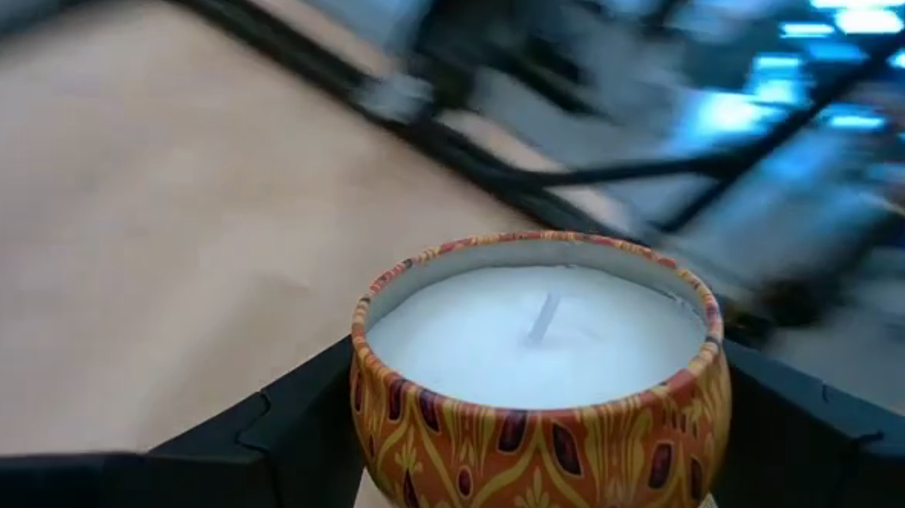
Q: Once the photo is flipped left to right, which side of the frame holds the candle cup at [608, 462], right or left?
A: left
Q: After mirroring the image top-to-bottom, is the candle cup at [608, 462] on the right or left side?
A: right
